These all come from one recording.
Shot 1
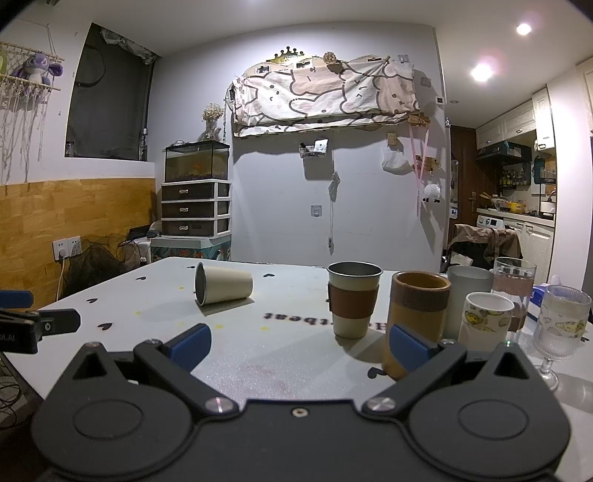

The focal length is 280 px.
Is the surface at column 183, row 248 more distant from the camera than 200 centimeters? no
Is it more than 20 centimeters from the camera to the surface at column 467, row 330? yes
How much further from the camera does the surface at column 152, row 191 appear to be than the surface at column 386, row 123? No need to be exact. roughly 33 centimeters
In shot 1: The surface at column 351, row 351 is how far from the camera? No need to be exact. roughly 36 centimeters
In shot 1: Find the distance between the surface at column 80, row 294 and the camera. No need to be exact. roughly 50 centimeters
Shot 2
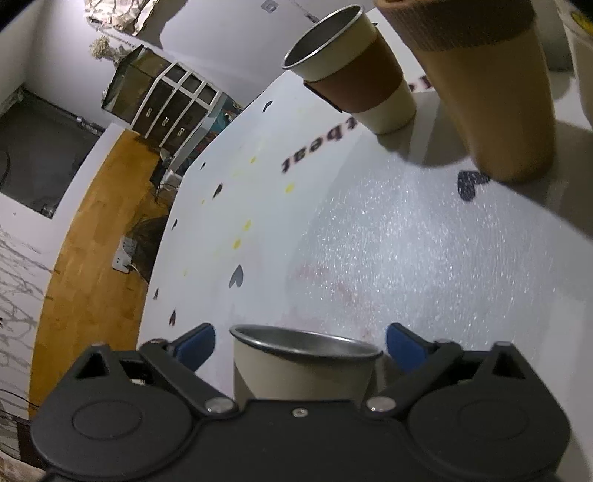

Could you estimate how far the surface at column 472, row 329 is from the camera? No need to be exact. roughly 12 centimeters
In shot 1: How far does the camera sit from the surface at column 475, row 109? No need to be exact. roughly 206 centimeters
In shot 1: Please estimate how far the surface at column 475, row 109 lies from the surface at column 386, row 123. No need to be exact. roughly 183 centimeters
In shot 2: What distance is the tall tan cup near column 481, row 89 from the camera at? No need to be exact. roughly 8 centimeters
